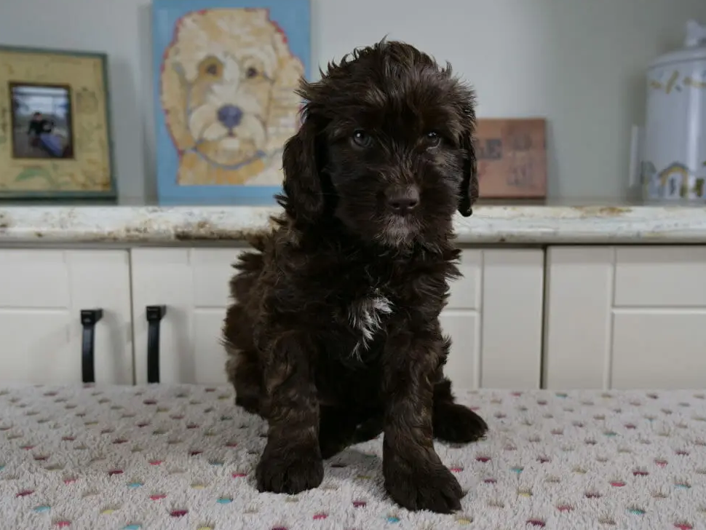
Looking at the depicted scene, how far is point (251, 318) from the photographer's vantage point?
1165 mm

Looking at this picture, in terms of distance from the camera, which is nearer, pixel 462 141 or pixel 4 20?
pixel 462 141

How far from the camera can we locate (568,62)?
1.85 m

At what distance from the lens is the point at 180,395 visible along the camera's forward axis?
1282 millimetres

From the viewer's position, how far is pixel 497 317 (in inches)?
58.7

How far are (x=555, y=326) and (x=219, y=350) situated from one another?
0.82 m

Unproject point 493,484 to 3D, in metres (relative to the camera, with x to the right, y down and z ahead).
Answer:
(0.20, 0.30, 0.85)

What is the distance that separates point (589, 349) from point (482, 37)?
970 mm

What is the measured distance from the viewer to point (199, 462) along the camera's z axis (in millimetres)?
921

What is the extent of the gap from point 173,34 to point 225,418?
121cm

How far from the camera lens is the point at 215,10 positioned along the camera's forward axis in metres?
1.81

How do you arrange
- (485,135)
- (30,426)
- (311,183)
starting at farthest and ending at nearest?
(485,135) → (30,426) → (311,183)

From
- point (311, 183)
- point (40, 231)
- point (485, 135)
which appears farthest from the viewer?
point (485, 135)

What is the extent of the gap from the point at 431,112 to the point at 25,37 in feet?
5.22

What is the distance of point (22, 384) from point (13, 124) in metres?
0.81

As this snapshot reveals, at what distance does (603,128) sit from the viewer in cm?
187

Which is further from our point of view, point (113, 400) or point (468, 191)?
point (113, 400)

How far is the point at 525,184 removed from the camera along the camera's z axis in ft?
5.91

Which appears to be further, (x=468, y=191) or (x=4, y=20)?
(x=4, y=20)

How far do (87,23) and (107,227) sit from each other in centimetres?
81

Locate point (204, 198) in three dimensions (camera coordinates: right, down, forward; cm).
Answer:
(-43, -19, 181)

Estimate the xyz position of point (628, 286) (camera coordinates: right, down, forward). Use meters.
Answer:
(0.65, 0.05, 1.45)

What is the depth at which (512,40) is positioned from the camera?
1843 mm
